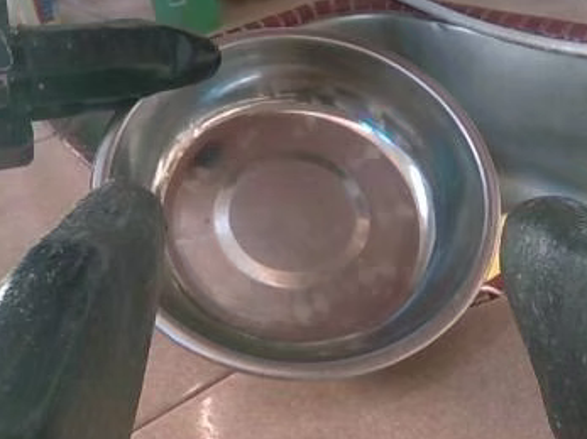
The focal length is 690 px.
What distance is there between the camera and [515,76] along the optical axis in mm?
523

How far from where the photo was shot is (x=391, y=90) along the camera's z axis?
0.880 ft

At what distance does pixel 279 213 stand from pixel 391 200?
44mm

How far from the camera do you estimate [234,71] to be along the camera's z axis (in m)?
0.265

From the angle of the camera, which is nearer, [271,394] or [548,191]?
[271,394]

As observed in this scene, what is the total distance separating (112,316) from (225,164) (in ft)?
0.634

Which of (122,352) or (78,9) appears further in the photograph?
(78,9)

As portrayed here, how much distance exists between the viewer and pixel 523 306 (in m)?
0.096

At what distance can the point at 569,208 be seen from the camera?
0.297 feet

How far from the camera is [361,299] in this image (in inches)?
9.80

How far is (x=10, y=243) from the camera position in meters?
0.349

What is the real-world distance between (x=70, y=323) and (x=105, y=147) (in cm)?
17.6

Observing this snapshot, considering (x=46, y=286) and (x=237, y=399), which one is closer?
(x=46, y=286)

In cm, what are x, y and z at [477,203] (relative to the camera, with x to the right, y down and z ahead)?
(6.6, -0.6, 24.5)

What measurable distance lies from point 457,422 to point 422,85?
12.6 cm

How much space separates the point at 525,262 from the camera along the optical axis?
0.306 ft

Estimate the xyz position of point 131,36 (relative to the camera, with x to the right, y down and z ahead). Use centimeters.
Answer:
(-5.6, -6.3, 22.9)
